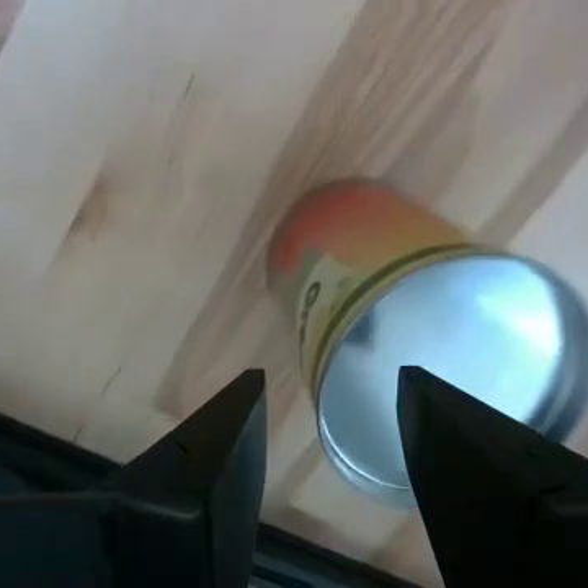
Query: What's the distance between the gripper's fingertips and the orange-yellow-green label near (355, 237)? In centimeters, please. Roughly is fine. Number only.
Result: 5
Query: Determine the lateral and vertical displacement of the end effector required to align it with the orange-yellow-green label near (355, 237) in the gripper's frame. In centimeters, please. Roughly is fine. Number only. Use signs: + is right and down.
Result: 1, -2
